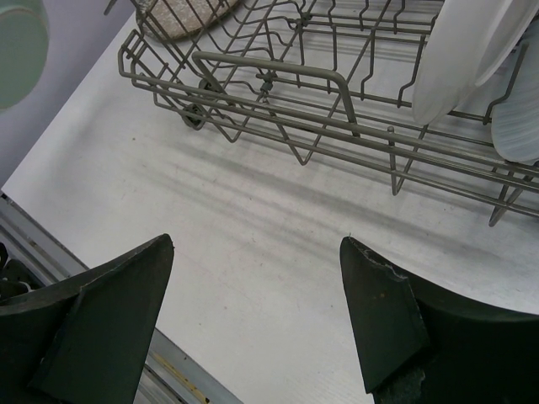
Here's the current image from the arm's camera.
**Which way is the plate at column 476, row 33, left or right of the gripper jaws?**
right

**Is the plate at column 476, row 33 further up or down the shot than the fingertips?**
up

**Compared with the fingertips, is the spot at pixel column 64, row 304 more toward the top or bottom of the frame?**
bottom

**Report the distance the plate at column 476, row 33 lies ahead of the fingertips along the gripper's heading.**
15.0cm

